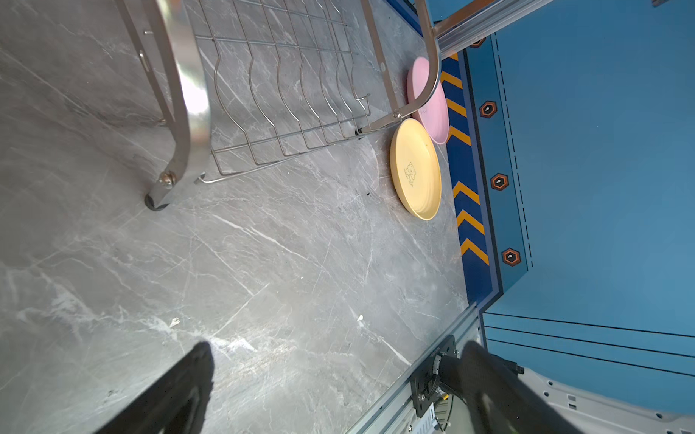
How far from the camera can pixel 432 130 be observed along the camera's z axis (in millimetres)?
665

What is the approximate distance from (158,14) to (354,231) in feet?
1.079

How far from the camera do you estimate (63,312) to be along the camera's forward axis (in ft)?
0.539

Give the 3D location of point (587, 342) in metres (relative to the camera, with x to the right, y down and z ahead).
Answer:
(0.571, 0.280, 0.635)

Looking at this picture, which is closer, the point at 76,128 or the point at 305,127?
the point at 76,128

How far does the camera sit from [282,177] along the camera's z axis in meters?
0.306

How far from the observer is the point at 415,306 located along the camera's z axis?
51.2 cm

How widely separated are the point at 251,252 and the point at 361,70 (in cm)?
36.8

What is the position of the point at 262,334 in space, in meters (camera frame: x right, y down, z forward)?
(-0.090, 0.116, 0.269)

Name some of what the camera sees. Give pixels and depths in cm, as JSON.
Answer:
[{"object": "pale yellow plate", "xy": [415, 169], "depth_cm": 56.5}, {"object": "pink plate", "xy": [438, 119], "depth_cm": 68.8}, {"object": "dish rack", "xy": [189, 106], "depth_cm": 10.5}]

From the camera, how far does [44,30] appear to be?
6.64 inches

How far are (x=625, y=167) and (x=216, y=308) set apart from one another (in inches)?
32.66

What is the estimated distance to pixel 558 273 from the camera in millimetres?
661

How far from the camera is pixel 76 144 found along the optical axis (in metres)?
0.176

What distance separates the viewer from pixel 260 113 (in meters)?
0.293

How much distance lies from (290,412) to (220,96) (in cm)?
32.6

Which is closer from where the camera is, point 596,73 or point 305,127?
point 305,127

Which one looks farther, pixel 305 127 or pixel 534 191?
pixel 534 191
